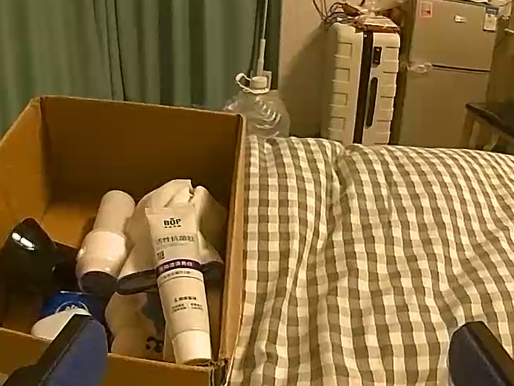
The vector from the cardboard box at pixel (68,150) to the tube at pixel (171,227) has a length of 172 mm.
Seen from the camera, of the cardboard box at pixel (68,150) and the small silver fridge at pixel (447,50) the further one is the small silver fridge.
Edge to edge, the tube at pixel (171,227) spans 26 mm.
